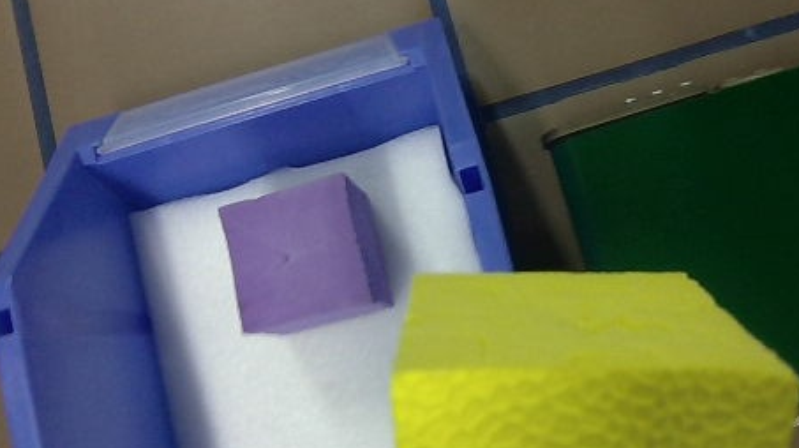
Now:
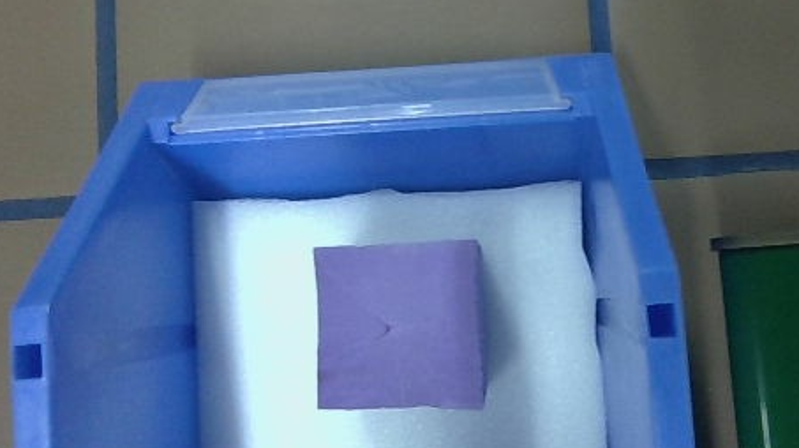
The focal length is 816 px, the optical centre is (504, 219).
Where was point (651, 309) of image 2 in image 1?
[462, 173]
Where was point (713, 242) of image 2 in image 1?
[543, 140]
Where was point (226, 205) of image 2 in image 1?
[157, 210]
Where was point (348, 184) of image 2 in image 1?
[251, 169]
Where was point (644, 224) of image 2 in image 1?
[454, 119]
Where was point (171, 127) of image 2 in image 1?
[97, 150]
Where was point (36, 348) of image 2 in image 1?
[6, 312]
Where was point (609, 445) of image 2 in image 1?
hidden
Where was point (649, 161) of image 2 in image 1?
[501, 103]
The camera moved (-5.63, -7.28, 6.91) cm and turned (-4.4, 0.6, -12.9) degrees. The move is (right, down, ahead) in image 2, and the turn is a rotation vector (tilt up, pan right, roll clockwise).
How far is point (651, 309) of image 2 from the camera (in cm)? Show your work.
In image 1: (462, 173)
Lens distortion: small
Without the rotation = (462, 173) rotated by (4.4, -0.6, 12.9) degrees = (472, 101)
Shift in y = 101 − 309 = -208 px
Pixels from centre = 101 − 219 = -118 px
Depth = (focal length × move down − pixels from centre × move ahead) ÷ shift = (816 × (-7.28) − (-118) × 6.91) ÷ (-208) = (-5940.48 − (-815.38)) ÷ (-208) = -5125.1 ÷ (-208) = 24.6 cm
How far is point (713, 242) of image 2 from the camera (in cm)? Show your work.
In image 1: (543, 140)
Lens distortion: small
Without the rotation = (543, 140) rotated by (4.4, -0.6, 12.9) degrees = (559, 87)
Shift in y = 87 − 242 = -155 px
Pixels from centre = 87 − 219 = -132 px
Depth = (focal length × move down − pixels from centre × move ahead) ÷ shift = (816 × (-7.28) − (-132) × 6.91) ÷ (-155) = (-5940.48 − (-912.12)) ÷ (-155) = -5028.36 ÷ (-155) = 32.4 cm
